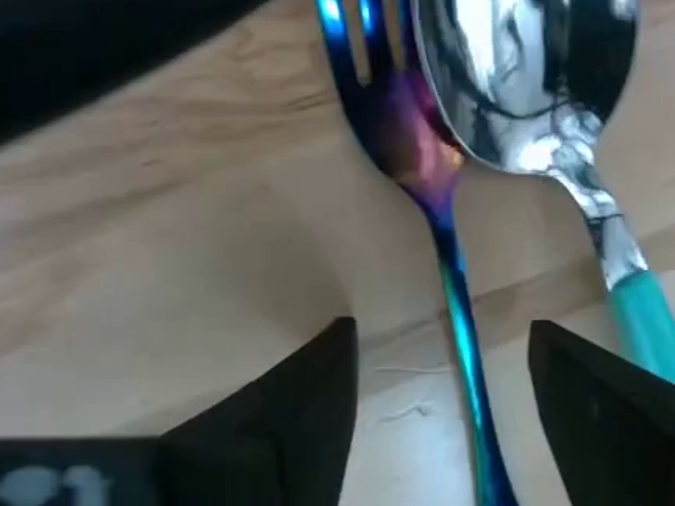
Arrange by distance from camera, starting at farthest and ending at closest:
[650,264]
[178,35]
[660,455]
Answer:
[650,264], [178,35], [660,455]

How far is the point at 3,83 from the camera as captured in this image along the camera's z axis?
0.082m

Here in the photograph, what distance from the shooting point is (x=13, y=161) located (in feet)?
0.287

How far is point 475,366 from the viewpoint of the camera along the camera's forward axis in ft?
0.366

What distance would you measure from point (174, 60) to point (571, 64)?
66 mm

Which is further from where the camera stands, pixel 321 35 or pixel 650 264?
pixel 650 264

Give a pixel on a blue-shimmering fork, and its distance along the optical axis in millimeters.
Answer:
(403, 127), 88 millimeters

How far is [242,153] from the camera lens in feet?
0.299

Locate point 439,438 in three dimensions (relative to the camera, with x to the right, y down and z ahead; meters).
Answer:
(0.026, 0.046, 0.124)

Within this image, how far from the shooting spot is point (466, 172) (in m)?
0.096

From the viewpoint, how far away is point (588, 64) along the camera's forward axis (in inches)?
3.29

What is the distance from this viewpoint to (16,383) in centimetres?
10.3

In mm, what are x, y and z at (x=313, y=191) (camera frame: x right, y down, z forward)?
(-4, -11, 95)

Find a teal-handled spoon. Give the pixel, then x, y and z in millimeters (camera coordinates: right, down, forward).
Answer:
(525, 64), at (32, -32, 82)

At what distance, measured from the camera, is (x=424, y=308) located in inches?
4.28

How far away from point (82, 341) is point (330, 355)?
0.049 metres

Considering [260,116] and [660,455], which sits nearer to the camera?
[660,455]

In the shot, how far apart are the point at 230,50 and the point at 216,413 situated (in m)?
0.056

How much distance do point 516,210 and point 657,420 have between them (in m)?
0.053
